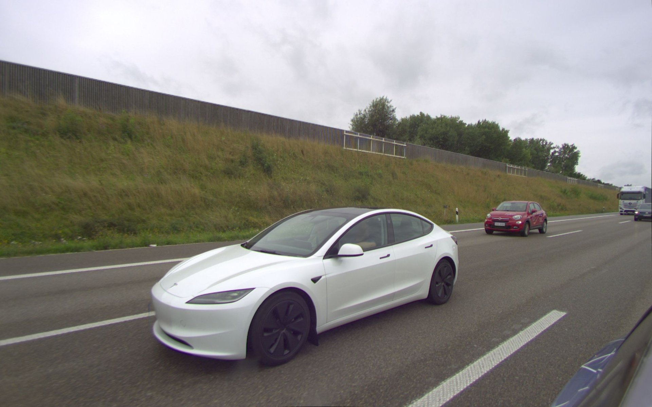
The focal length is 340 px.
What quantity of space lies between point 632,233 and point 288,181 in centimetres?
1866

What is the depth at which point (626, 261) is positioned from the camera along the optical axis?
844cm

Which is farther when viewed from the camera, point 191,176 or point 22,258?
point 191,176

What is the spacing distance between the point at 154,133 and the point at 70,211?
8.47 m

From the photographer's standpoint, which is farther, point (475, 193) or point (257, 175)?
point (475, 193)

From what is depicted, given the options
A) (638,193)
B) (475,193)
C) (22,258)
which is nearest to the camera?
(22,258)

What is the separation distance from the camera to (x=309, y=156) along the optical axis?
27.9 meters

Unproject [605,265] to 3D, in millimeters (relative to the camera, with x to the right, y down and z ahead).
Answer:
(6817, 1513, 8084)

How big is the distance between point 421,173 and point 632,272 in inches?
1183

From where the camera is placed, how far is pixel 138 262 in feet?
25.9

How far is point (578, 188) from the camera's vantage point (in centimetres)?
7505

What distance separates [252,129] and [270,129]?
5.65 feet

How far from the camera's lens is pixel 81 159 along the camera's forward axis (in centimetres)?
1607

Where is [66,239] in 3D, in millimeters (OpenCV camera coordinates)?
(-9236, 1390, 12220)

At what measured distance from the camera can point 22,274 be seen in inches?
260

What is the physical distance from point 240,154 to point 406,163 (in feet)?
65.5

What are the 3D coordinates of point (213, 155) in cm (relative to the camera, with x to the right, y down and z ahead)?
(-694, -270, 2157)

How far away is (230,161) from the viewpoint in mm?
22059

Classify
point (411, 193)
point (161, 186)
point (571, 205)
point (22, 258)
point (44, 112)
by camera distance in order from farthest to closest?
point (571, 205)
point (411, 193)
point (44, 112)
point (161, 186)
point (22, 258)

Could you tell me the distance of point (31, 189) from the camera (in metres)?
12.9

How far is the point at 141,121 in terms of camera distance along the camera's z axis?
2057 centimetres

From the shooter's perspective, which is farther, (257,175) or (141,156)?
(257,175)

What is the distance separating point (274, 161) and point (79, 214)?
1331 centimetres
